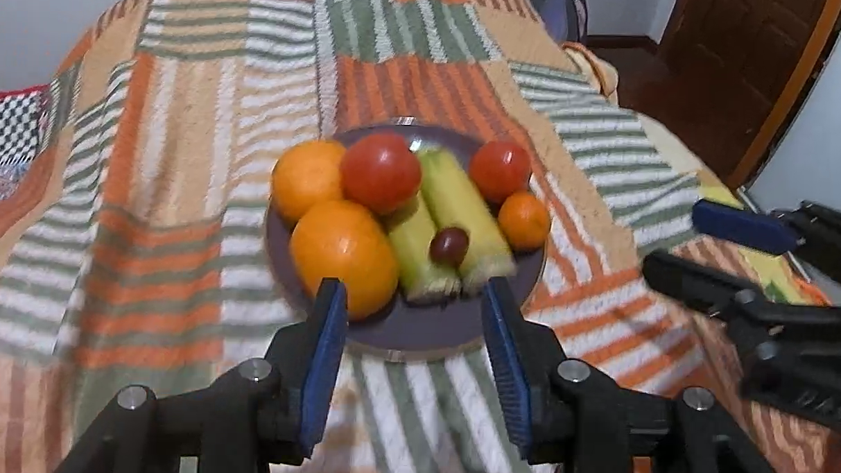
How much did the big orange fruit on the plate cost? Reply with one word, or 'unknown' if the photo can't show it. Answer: Unknown
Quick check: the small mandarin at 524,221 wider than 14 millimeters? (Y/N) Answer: Y.
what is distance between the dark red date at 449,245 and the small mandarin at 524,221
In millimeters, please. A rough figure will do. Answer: 57
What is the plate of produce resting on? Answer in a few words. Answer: A patterned woven cloth
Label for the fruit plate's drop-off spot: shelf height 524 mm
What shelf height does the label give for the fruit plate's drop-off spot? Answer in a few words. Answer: 524 mm
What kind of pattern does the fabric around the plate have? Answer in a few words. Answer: Stripes in several colours
